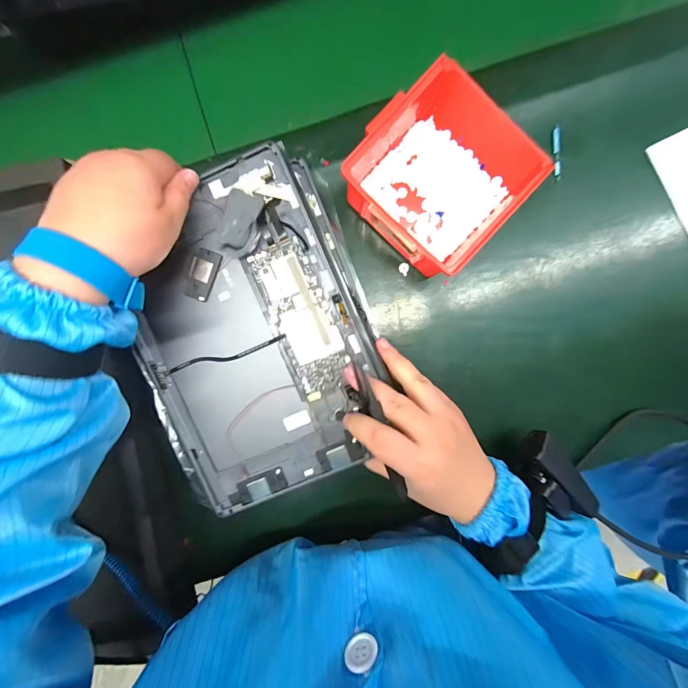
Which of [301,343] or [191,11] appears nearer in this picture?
[301,343]

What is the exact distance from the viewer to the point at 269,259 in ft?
0.870

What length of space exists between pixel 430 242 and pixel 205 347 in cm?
22.2

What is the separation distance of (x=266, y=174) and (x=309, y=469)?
0.238m

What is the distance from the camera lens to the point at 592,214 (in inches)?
12.82

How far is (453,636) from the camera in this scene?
0.207m

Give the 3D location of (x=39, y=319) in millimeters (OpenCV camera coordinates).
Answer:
(-158, -13, 175)

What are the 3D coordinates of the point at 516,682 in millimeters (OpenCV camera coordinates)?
(94, 183, 183)

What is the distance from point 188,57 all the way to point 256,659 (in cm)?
48.5

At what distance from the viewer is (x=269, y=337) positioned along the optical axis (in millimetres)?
271

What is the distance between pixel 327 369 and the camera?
0.271 meters

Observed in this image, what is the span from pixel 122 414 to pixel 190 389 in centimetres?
5.2

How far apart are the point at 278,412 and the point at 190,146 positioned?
0.298 m

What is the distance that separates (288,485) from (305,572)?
0.212 ft

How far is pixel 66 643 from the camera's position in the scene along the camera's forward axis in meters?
0.195

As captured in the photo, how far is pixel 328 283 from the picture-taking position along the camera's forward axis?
0.267m

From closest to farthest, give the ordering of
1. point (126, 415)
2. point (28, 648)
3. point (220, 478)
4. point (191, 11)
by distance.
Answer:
1. point (28, 648)
2. point (126, 415)
3. point (220, 478)
4. point (191, 11)

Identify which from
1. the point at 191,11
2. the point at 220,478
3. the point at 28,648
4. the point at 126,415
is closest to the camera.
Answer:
the point at 28,648

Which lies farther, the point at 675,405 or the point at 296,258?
the point at 675,405

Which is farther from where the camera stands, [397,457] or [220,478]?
[220,478]

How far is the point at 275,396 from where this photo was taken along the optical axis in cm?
27.6

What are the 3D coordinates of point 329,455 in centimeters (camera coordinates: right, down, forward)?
(-1.2, 9.1, 27.6)

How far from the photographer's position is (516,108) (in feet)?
1.047
